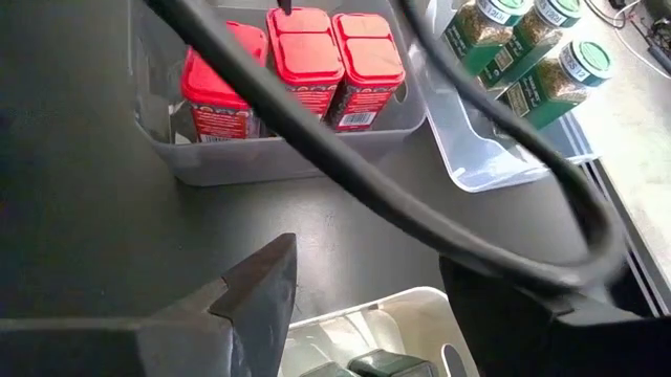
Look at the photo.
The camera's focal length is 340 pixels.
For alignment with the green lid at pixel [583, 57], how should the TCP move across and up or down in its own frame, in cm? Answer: Right 19.5 cm, up 6.2 cm
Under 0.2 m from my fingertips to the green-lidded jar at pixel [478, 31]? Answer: No
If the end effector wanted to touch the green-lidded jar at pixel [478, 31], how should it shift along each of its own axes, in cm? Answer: Right 11.4 cm, up 8.3 cm, forward 23.9 cm
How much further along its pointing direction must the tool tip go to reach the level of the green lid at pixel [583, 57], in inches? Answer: 8.3 in
